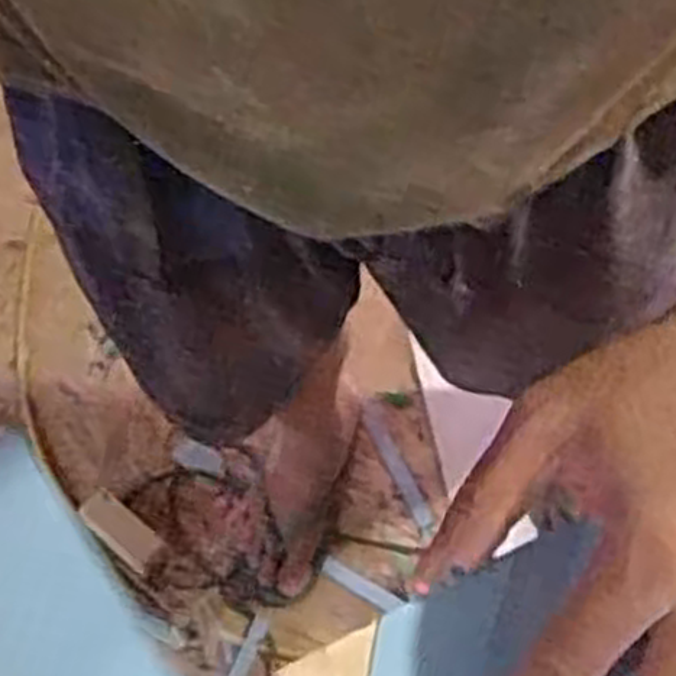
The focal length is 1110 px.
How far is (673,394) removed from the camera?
1.091 feet

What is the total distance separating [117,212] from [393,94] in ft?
1.293

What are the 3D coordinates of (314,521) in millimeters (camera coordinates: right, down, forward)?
(-26, 205, 1220)

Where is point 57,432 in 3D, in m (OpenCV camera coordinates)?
(-0.324, 0.109, 1.259)

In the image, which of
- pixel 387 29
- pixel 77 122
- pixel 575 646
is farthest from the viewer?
pixel 77 122

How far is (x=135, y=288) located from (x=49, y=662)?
38.3 cm

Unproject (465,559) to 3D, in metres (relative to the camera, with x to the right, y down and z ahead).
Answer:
(0.041, 0.071, 0.353)

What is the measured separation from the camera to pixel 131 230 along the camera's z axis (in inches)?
27.27

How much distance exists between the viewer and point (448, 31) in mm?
293

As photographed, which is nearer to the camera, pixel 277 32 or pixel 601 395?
pixel 277 32

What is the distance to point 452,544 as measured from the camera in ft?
1.170

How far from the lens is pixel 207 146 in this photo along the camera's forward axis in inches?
14.54

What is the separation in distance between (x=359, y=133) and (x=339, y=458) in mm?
922

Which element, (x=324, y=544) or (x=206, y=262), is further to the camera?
(x=324, y=544)

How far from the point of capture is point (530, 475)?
347 mm

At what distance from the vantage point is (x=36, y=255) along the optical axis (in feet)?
4.320

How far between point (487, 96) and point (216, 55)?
0.078 metres

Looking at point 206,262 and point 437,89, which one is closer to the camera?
point 437,89

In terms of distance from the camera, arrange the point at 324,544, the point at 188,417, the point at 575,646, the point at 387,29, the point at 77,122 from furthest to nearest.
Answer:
the point at 324,544, the point at 188,417, the point at 77,122, the point at 575,646, the point at 387,29

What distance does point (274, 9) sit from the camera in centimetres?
29.1

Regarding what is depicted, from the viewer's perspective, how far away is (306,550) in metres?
1.209

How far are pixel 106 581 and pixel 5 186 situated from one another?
105.7 cm

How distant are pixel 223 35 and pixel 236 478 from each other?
3.199ft
